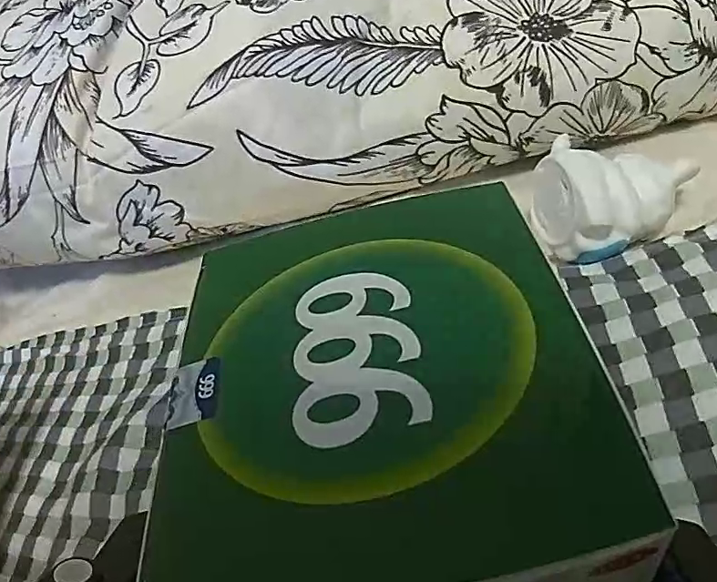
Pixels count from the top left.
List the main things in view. green box, white figurine, floral bedding, checkered cloth
The small white figurine located at (607, 200) — depth? 19.6 centimeters
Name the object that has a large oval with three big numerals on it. a box
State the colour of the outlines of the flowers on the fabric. black
